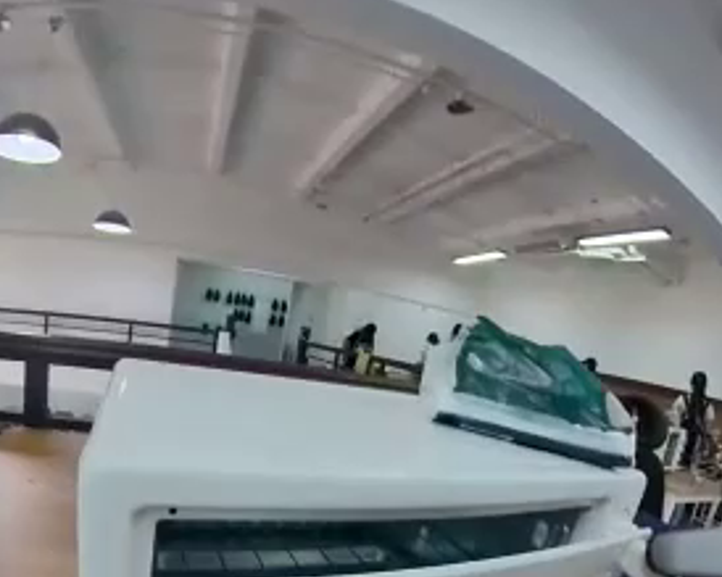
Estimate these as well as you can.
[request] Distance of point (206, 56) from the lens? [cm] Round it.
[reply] Close to 357 centimetres.
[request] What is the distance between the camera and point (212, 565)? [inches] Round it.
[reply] That's 5 inches.
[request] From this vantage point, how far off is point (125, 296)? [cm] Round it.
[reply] Somewhere near 525 centimetres.
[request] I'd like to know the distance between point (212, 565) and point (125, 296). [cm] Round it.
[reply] The distance is about 613 centimetres.
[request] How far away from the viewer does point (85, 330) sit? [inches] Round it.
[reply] 196 inches from the camera.
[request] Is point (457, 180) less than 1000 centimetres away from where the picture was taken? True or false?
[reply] True
